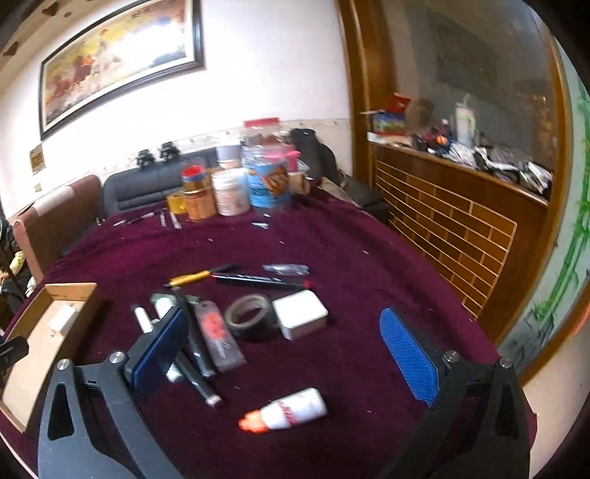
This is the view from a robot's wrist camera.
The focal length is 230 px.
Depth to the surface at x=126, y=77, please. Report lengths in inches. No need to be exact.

44 in

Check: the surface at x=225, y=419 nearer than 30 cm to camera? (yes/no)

yes

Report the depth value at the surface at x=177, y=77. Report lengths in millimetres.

1245 mm

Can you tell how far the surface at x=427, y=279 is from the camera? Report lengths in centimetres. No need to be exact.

27 cm

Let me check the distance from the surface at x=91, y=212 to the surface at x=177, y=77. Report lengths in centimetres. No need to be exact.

123 cm

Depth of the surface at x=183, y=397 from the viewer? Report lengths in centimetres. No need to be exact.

17 cm

